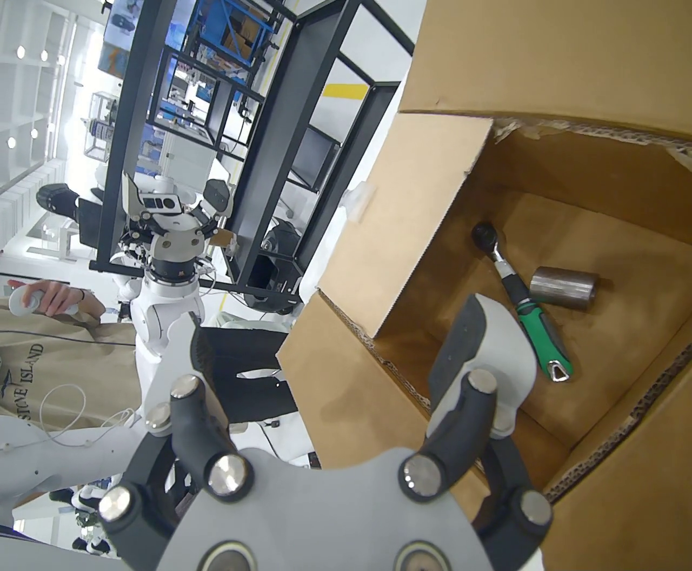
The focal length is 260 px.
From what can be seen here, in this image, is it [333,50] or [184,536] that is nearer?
[184,536]

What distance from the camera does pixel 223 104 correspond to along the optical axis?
4.553 feet

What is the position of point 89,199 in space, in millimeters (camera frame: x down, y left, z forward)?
(-442, 1266, 1257)

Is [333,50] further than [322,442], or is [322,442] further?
[333,50]

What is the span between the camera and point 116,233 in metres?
0.59

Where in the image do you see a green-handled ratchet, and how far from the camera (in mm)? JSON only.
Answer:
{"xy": [533, 320], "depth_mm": 270}

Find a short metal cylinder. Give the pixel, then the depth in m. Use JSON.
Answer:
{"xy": [564, 287], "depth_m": 0.243}

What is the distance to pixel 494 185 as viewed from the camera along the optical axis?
329 millimetres

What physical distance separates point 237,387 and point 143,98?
77.5 centimetres

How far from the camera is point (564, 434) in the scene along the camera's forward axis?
0.25 m

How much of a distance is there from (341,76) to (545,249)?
210.7 centimetres

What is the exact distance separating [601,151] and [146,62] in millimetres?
685

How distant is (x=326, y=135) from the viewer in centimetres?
170.7

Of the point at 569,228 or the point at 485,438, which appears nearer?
the point at 485,438

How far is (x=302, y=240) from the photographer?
110.9 centimetres

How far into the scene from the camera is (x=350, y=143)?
3.252 feet

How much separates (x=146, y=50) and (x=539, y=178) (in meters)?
0.66

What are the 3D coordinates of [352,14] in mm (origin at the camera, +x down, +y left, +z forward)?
(-600, -33, 528)

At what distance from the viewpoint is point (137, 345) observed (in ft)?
1.46
